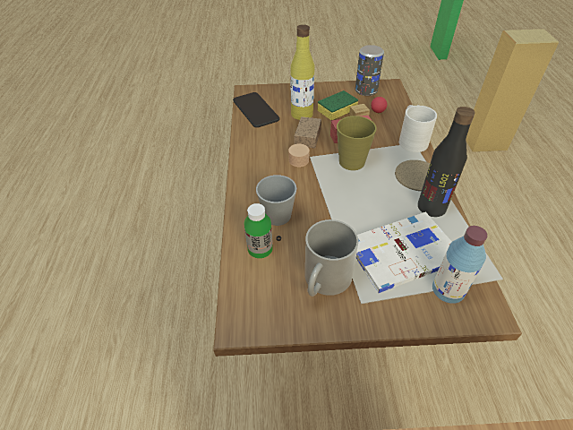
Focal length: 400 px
<question>What's the range from the camera to the can at pixel <369, 70>? (Unit: cm) Roughly is fine. Spell it out.</question>
<answer>one hundred ten centimetres</answer>
<question>What's the range from the camera to the bottle at pixel <302, 76>? (Unit: cm) Roughly is fine. Spell it out.</question>
<answer>ninety-nine centimetres</answer>
<question>What's the range from the camera to pixel <321, 113>? (Unit: cm) Roughly is fine. Spell it out.</question>
<answer>one hundred ten centimetres</answer>
